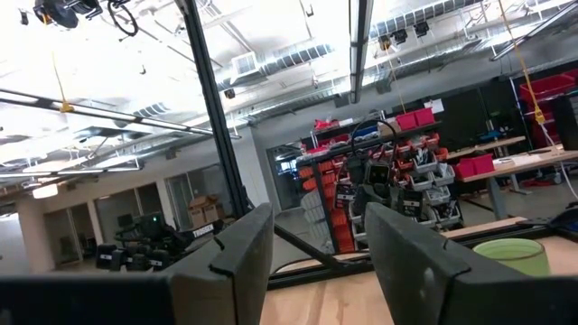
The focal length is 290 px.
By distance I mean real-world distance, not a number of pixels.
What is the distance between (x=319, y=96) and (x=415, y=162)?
2721 millimetres

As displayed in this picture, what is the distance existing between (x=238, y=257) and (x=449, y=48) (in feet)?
15.634

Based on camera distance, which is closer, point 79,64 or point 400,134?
point 400,134

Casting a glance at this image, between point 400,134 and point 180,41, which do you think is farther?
point 180,41

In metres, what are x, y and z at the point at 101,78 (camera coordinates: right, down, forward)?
(-2.034, -0.918, 3.118)

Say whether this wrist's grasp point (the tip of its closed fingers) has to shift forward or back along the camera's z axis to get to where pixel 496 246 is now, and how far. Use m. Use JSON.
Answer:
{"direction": "forward", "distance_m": 0.353}

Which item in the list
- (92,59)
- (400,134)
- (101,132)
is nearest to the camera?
(400,134)

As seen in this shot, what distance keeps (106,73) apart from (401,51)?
3.597m

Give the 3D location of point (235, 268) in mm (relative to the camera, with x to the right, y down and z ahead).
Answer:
(-12, 22, 61)

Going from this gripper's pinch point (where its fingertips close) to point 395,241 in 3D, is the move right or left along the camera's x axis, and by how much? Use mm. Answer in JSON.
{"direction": "right", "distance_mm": 19}

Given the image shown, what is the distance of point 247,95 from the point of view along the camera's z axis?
452.4cm

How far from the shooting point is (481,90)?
3.857m

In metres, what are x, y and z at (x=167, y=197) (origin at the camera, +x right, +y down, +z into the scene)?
(-2.068, 0.551, 4.894)

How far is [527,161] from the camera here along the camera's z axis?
7.155ft

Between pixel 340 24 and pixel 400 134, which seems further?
pixel 340 24

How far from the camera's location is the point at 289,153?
16.188 feet

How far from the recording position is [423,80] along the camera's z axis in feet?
14.874

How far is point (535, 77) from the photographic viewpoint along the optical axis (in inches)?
150.78

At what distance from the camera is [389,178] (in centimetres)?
64.7

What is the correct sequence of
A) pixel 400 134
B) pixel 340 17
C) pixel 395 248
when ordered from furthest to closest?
pixel 340 17 → pixel 400 134 → pixel 395 248

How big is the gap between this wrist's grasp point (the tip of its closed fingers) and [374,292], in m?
0.604

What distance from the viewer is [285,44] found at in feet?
11.633

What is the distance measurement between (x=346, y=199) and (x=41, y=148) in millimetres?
4838

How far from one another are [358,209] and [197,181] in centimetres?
464.6

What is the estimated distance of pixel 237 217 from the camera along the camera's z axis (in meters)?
0.798

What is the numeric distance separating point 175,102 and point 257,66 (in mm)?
1388

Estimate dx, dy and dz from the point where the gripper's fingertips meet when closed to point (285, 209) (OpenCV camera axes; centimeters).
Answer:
(-9.3, 72.9, 471.0)
